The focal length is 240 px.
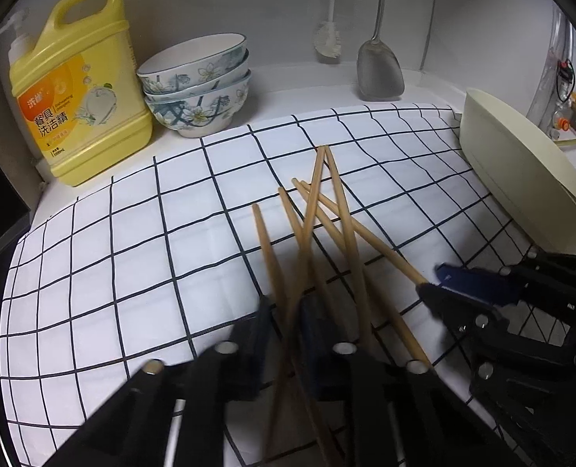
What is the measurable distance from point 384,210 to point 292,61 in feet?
0.93

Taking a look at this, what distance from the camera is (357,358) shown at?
70mm

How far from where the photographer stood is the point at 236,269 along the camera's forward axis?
0.14 meters

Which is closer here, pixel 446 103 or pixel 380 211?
pixel 380 211

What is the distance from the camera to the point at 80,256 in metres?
0.14

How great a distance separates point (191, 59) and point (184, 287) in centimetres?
24.2

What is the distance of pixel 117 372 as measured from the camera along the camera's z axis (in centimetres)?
9.7

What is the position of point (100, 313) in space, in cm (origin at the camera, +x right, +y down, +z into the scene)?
(-12.5, 5.2, 11.7)

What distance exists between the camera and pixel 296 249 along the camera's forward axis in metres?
0.15

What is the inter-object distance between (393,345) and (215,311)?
102 mm

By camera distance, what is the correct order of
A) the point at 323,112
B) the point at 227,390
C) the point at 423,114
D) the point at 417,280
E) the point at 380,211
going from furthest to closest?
the point at 423,114 > the point at 323,112 > the point at 380,211 > the point at 417,280 > the point at 227,390

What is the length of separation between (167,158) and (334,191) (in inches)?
5.95

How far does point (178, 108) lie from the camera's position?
0.607 ft

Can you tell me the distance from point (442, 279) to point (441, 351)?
0.158 feet

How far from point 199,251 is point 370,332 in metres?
0.12

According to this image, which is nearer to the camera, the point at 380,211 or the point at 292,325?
the point at 292,325

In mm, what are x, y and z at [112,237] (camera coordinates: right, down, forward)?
(-137, 2, 151)

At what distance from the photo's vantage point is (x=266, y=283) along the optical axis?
0.14 meters

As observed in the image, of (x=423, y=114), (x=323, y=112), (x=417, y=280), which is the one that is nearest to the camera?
(x=417, y=280)

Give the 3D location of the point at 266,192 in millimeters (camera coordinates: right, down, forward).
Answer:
(-16, -31, 181)

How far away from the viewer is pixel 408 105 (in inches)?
10.45

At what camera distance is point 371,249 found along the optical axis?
0.500 feet
